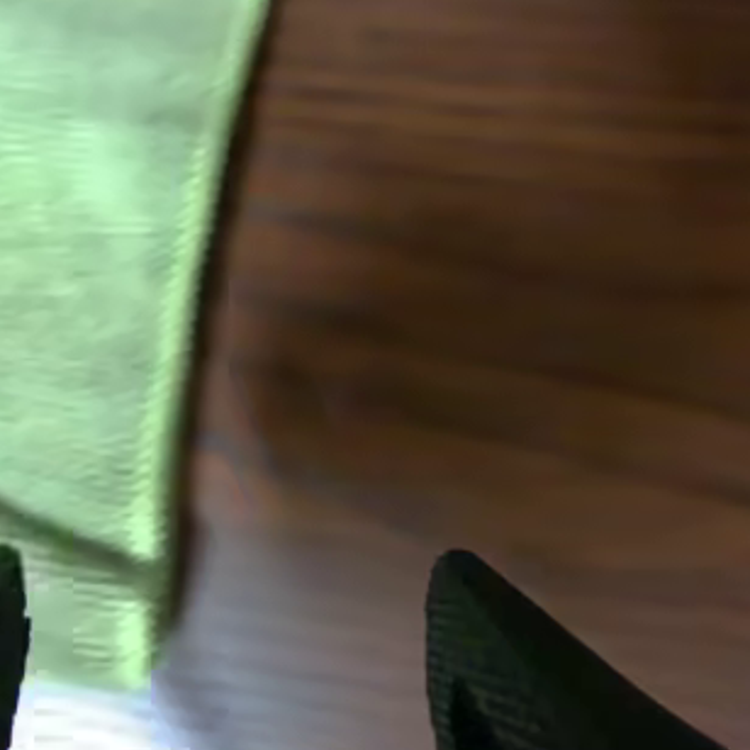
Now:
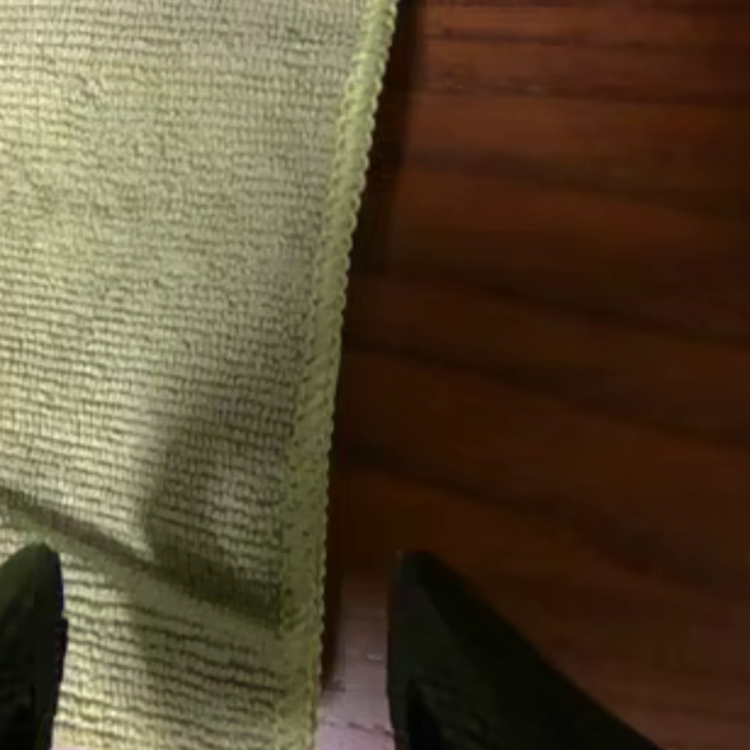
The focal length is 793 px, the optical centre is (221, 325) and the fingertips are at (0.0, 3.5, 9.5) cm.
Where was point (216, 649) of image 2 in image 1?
[82, 581]
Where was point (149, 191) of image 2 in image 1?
[42, 230]
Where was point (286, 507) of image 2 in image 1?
[138, 476]
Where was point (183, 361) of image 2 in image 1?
[64, 364]
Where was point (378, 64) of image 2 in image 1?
[221, 143]
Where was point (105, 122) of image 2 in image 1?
[10, 176]
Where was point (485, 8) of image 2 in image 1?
[311, 102]
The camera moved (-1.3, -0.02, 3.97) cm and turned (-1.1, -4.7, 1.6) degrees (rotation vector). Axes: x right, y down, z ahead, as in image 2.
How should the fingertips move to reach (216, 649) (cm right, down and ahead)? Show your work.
Match in image 1: (82, 581)
Lens distortion: small
Corrected for the turn = (82, 581) rotated by (1.1, 4.7, -1.6) degrees = (156, 565)
Disparity in y = 565 - 649 = -84 px
Pixels from centre = 565 - 325 = 240 px
Depth = (focal length * move down - pixels from centre * move ahead) / disparity = (793 * (-0.02) - 240 * 3.97) / (-84) = (-15.86 - 952.8) / (-84) = -968.66 / (-84) = 11.5 cm
Right of the camera = (x - centre x) * depth / focal length = (216 - 221) * 11.5 / 793 = -0.1 cm
Down from the camera = (y - centre y) * depth / focal length = (649 - 325) * 11.5 / 793 = 4.7 cm
From the fingertips = (right, down, depth) - fingertips = (-0.1, 4.7, 11.5) - (0.0, 3.5, 9.5) = (-0.1, 1.2, 2.0) cm
Is that point where the fingertips would close? no
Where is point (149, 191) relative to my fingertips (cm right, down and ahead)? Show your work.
Match in image 1: (42, 230)
Lens distortion: small
Corrected for the turn = (42, 230) rotated by (1.1, 4.7, -1.6) degrees = (106, 220)
Disparity in x = 106 - 149 = -43 px
Pixels from centre = 106 - 221 = -115 px
Depth = (focal length * move right - pixels from centre * move ahead) / disparity = (793 * (-1.3) - (-115) * 3.97) / (-43) = (-1030.9 - (-456.55)) / (-43) = -574.35 / (-43) = 13.4 cm
Right of the camera = (x - centre x) * depth / focal length = (149 - 221) * 13.4 / 793 = -1.2 cm
Down from the camera = (y - centre y) * depth / focal length = (191 - 325) * 13.4 / 793 = -2.3 cm
From the fingertips = (right, down, depth) - fingertips = (-1.2, -2.3, 13.4) - (0.0, 3.5, 9.5) = (-1.2, -5.8, 3.9) cm
Is that point where the fingertips would close? no
